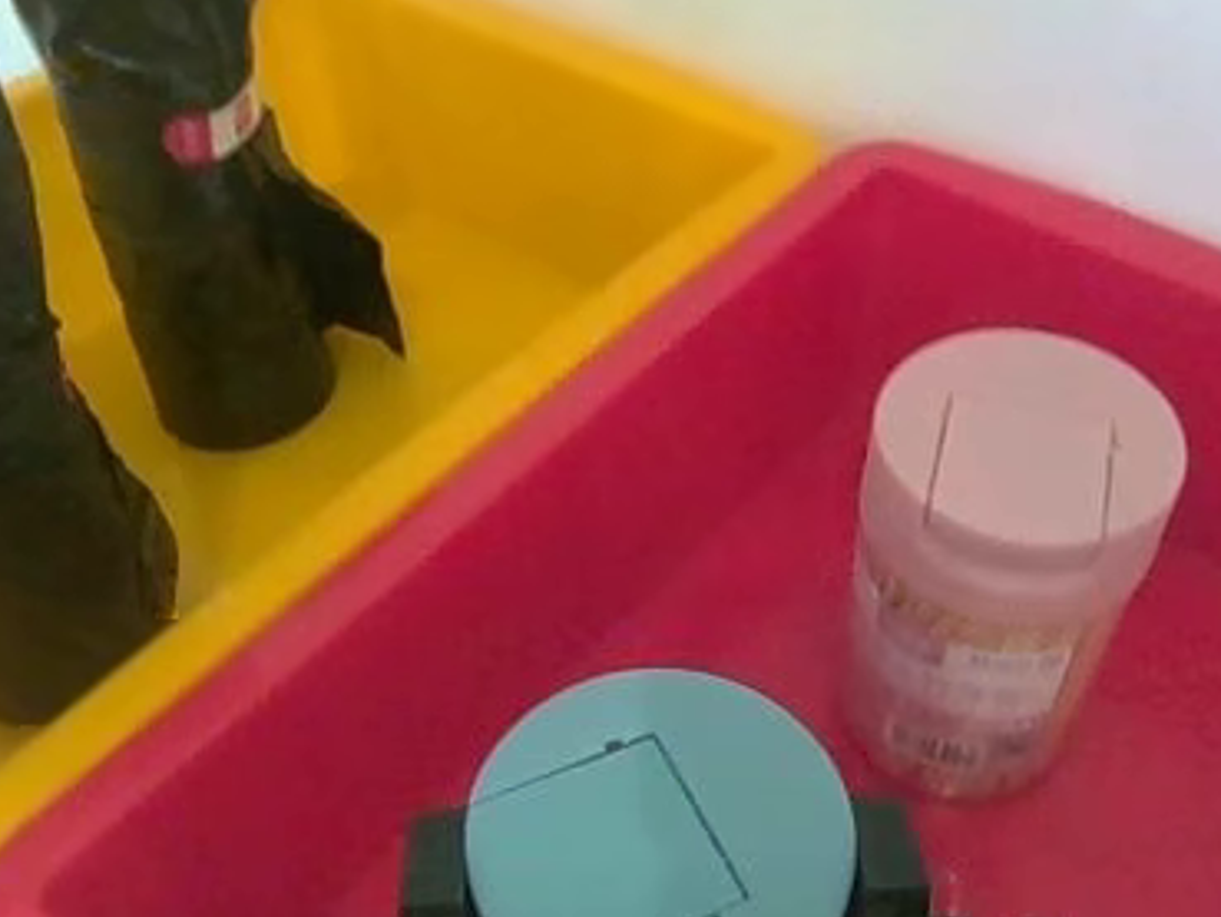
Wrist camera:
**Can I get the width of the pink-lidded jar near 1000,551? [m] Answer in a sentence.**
The width across the pink-lidded jar near 1000,551 works out to 0.045 m.

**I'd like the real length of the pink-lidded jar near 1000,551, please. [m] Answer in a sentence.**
The length of the pink-lidded jar near 1000,551 is about 0.089 m.

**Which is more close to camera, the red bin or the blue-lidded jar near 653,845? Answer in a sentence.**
The nearer to the camera, of the red bin and the blue-lidded jar near 653,845, is the blue-lidded jar.

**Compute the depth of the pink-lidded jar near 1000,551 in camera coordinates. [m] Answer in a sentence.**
The camera sees the pink-lidded jar near 1000,551 at a depth of 0.198 m.

